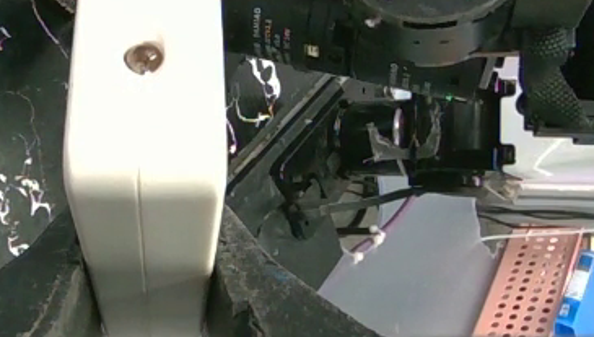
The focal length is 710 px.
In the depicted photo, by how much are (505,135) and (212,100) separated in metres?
0.46

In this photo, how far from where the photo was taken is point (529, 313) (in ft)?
2.77

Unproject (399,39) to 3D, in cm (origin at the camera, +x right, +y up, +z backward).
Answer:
(3.0, 4.0, -22.4)

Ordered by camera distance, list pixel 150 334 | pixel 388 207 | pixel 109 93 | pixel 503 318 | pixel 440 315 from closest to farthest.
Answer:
1. pixel 109 93
2. pixel 150 334
3. pixel 388 207
4. pixel 440 315
5. pixel 503 318

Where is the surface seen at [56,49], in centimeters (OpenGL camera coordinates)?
(-13.1, 6.5, -36.7)

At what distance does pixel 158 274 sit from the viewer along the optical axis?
0.10 m

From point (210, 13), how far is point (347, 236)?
54.8 cm

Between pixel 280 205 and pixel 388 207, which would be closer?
pixel 280 205

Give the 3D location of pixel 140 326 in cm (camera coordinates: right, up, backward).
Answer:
(-2.7, -2.7, -12.1)

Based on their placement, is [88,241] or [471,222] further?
[471,222]

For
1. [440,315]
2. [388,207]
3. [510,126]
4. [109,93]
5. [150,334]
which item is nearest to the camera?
[109,93]

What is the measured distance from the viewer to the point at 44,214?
0.36 metres

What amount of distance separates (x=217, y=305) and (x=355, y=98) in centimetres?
51.4

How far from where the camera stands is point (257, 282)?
9.7cm

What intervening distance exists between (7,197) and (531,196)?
64.8cm

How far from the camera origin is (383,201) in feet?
2.11

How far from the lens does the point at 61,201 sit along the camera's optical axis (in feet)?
1.21

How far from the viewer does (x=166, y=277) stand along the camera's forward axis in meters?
0.10

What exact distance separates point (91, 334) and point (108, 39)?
0.06 meters

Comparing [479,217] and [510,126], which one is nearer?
[510,126]

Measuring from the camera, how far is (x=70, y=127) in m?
0.08

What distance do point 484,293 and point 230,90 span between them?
526 millimetres

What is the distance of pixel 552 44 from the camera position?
0.25m
